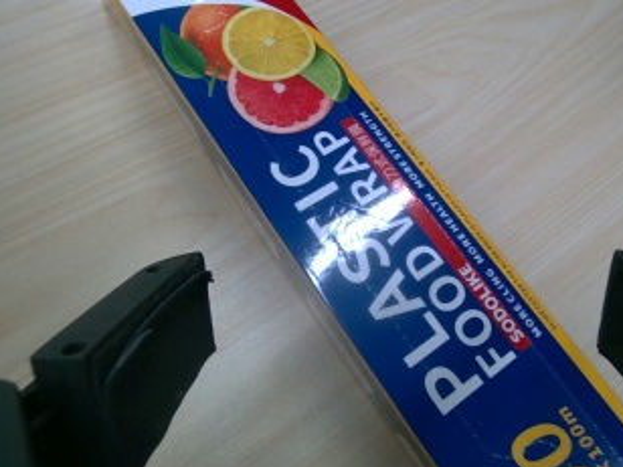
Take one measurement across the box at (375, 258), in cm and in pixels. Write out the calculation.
Physical size ~ 5.3 cm
Opposite edges: (313, 309), (453, 196)
Size in pixels = sqrt((453 - 313)**2 + (309 - 196)**2) = 180 px
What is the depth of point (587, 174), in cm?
20.8
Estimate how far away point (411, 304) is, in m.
0.118
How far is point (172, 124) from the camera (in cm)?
18.8
